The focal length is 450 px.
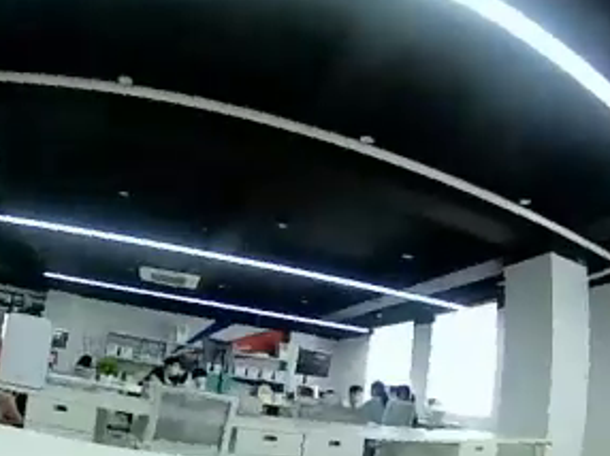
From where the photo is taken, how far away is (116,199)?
4.204m

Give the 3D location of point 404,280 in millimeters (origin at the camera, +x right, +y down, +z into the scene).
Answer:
(1269, 636, 5620)

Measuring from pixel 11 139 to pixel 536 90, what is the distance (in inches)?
156.37

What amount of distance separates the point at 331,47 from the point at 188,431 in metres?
2.261

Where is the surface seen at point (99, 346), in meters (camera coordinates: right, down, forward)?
(-2.406, 1.334, 4.730)

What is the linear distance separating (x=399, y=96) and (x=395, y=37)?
0.506 m

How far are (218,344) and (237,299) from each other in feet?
2.657

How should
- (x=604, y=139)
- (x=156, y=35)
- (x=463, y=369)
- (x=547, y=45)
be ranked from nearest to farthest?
(x=547, y=45)
(x=156, y=35)
(x=604, y=139)
(x=463, y=369)

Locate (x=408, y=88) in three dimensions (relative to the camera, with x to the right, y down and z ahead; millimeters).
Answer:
(658, -894, 2703)

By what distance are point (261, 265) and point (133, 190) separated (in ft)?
6.487

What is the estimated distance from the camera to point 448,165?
3389mm

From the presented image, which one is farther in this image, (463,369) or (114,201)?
(463,369)

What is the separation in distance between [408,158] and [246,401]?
7.349 feet

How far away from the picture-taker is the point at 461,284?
5.361 meters

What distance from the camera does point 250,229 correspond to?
15.344ft

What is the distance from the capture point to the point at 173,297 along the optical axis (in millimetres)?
5192

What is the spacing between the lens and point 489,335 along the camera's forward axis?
17.556 ft

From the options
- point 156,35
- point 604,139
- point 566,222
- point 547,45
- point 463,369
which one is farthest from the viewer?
point 463,369

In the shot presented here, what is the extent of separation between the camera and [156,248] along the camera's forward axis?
5.166 m

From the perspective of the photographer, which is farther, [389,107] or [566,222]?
[566,222]

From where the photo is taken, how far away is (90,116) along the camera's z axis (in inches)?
120.23

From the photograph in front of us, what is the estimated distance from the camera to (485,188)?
3.555 m

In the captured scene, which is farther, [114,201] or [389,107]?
[114,201]
